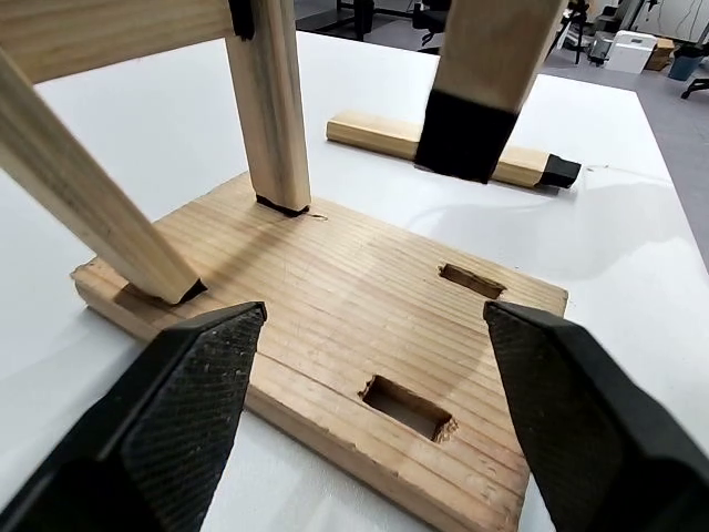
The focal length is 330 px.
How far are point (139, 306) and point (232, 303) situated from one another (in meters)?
0.045

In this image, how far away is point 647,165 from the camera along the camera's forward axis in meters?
0.362

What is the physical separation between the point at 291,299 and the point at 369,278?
4.6 centimetres

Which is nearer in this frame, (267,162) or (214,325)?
(214,325)

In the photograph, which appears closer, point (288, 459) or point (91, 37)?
point (91, 37)

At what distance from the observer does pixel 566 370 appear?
62mm

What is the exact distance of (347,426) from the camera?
0.136 metres

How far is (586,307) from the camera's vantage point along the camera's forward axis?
22.1 cm

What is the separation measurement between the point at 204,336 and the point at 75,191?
0.093 m

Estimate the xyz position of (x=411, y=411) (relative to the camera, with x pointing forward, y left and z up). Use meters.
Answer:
(0.152, -0.021, -0.056)

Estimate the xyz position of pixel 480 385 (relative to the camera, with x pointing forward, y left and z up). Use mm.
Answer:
(153, -53, -44)

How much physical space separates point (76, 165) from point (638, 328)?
11.61 inches

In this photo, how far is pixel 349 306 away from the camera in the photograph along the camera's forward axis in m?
0.179

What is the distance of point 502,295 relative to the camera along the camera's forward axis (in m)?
0.193

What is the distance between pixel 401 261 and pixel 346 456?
0.114m

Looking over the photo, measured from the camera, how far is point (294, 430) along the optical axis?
0.150 meters

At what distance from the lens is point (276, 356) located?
0.156 m

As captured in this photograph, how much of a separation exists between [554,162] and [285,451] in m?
0.327

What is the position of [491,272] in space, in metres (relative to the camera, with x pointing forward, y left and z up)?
(0.205, -0.077, 0.009)

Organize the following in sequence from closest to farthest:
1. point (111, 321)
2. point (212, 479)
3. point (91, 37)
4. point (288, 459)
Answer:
point (212, 479) < point (91, 37) < point (288, 459) < point (111, 321)

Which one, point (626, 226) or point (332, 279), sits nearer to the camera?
point (332, 279)

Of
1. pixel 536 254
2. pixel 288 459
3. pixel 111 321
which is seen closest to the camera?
pixel 288 459

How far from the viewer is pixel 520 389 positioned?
3.08 inches
